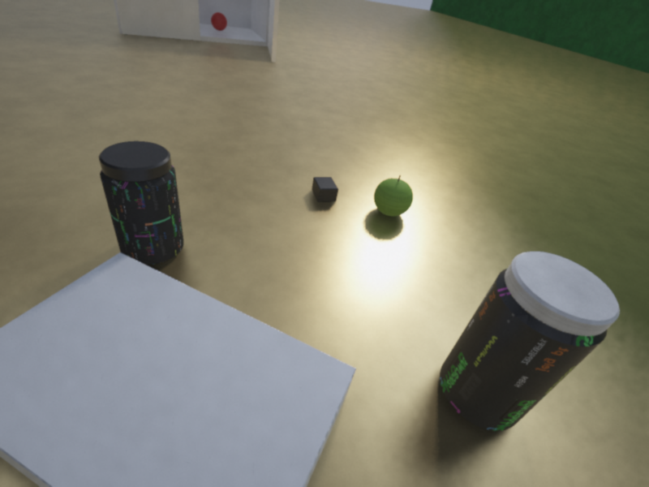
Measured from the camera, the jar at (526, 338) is 9.5 inches away.
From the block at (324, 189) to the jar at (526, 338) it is 14.4 inches.
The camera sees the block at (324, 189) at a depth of 21.5 inches.
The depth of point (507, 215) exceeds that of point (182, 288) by 11.6 inches.
